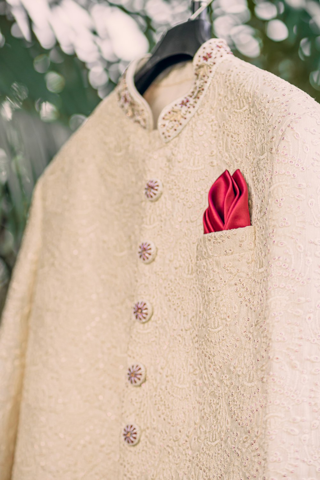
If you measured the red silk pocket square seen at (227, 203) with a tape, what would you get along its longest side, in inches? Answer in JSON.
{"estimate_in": 3.3}
